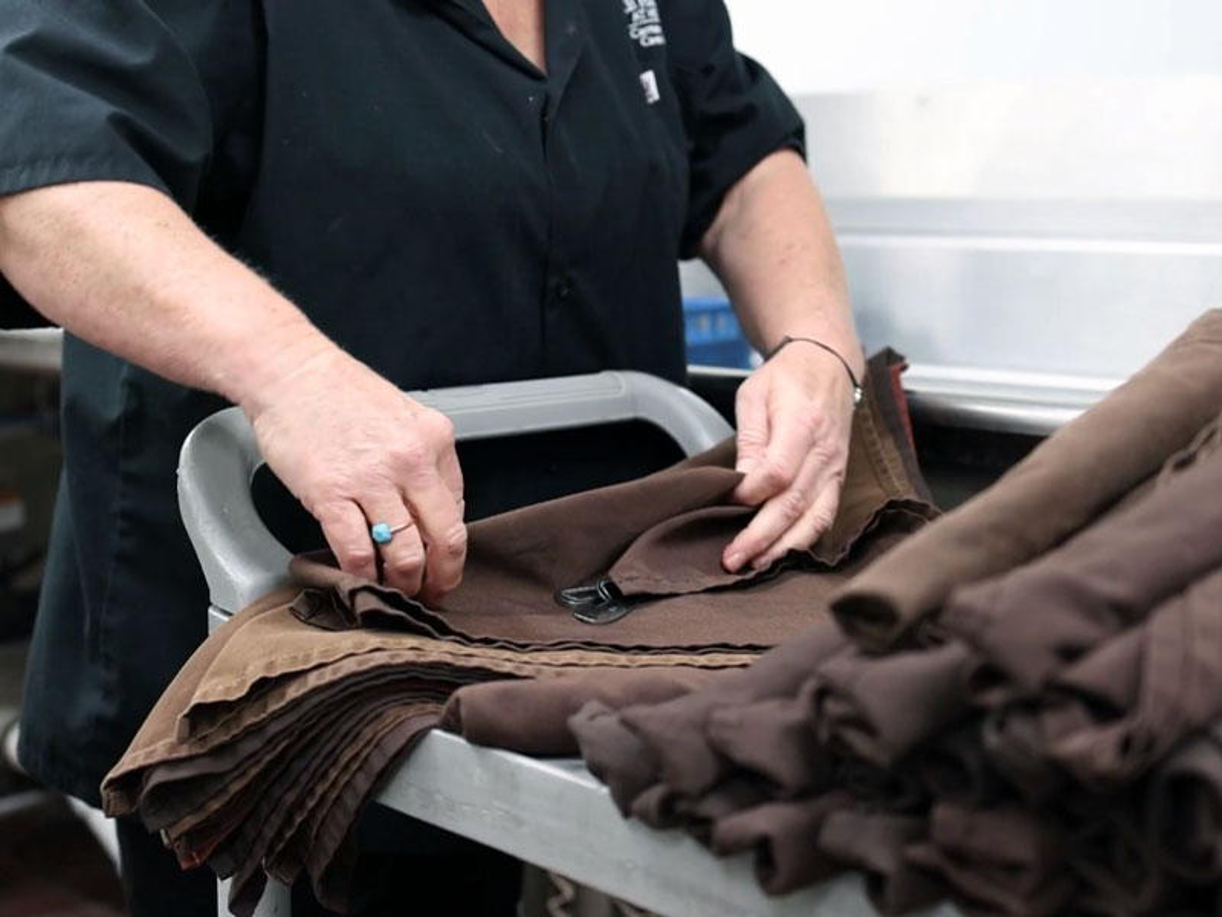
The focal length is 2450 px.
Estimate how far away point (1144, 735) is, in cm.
94.8
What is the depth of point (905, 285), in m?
2.01
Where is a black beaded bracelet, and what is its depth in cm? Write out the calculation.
Pixel: (830, 350)
Edge pixels: (781, 338), (860, 384)
Size in pixels = sqrt((860 - 781)^2 + (384 - 338)^2) = 91 px
True size ≈ 6.0 cm
Distance from the camera = focal length * true size / size in pixels = 2450 * 6.0 / 91 = 161.5 cm
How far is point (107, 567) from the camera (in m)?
1.62
